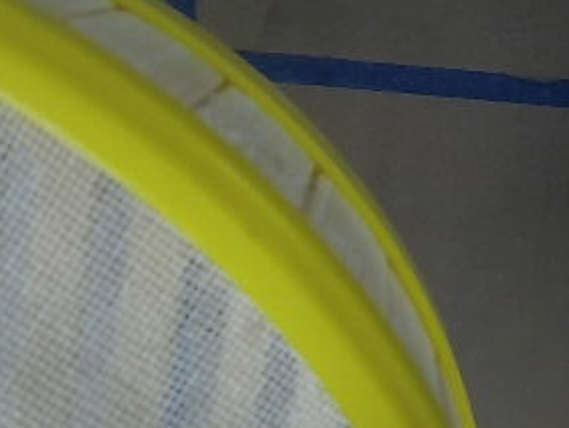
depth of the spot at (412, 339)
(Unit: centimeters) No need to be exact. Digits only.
11
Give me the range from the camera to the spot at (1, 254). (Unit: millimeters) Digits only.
135
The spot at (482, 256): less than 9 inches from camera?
No.
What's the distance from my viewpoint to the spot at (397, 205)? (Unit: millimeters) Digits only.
348
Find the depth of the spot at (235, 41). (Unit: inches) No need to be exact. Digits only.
13
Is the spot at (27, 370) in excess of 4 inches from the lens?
Yes.
